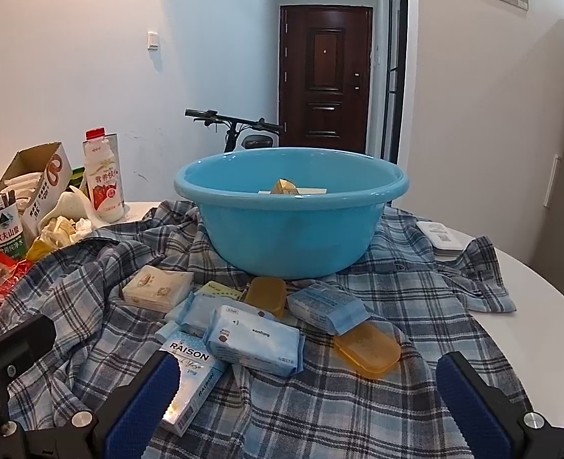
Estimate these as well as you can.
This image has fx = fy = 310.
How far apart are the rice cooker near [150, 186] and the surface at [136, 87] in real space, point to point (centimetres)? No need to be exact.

No rice cooker visible.

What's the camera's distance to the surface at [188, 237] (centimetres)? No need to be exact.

47

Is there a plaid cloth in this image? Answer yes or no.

Yes.

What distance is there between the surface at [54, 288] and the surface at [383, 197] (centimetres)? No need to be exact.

41

